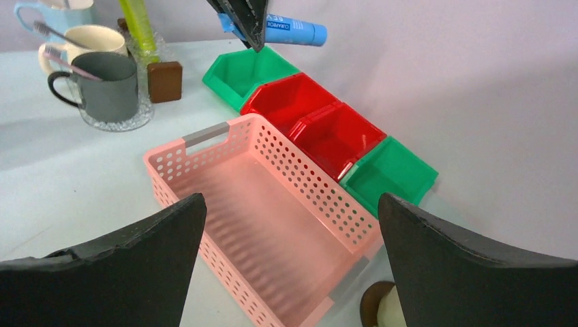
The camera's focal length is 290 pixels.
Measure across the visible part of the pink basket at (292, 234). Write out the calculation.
Physical size ≈ 29.2 cm
Opposite edges: (200, 131), (335, 296)
Size in pixels = √((335 − 200)² + (296 − 131)²) = 213 px
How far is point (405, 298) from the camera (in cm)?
11.3
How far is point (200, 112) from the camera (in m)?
0.595
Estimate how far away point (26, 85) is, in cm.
50.9
